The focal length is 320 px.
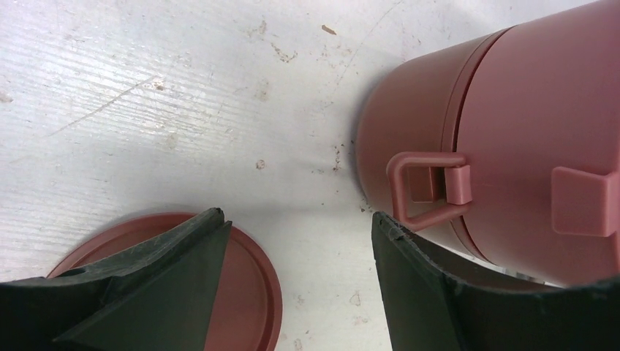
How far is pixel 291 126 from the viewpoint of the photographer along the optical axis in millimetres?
224

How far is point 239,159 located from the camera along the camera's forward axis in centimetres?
20.9

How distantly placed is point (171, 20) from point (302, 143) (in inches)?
4.37

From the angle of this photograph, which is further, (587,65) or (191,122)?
(191,122)

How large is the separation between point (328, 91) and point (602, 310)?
21.6cm

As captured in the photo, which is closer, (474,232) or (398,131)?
(474,232)

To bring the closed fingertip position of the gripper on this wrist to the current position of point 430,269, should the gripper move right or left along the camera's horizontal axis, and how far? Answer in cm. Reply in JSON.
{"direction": "right", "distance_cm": 3.5}

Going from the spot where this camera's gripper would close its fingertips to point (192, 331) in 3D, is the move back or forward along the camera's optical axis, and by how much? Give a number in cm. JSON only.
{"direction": "back", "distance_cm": 4.2}

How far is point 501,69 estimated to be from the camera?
14.7cm

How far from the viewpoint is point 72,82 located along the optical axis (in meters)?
0.16

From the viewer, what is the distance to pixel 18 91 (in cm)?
15.5

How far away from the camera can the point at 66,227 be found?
0.17 meters

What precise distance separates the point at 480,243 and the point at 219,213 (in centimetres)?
13.0

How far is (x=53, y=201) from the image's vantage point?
0.17 metres

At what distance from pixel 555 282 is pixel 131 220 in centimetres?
21.6

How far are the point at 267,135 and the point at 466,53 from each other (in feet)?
0.42

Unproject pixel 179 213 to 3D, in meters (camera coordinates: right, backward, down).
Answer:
(-0.078, -0.191, 0.020)

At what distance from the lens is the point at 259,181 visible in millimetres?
218

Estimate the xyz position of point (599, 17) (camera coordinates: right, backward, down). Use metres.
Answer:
(0.114, -0.122, -0.063)

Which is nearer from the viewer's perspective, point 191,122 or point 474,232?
point 474,232

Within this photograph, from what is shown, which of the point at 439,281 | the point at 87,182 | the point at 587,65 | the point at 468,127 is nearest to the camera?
the point at 439,281

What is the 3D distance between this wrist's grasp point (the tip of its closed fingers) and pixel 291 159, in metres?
0.08

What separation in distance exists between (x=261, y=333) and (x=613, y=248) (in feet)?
0.66

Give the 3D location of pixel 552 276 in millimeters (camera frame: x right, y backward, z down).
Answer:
(107, -137, 42)

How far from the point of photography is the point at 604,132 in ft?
0.36

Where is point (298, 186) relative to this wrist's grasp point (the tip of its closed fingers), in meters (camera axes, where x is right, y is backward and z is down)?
(-0.002, -0.082, -0.011)

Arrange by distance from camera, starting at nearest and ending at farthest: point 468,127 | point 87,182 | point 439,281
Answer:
point 439,281
point 468,127
point 87,182
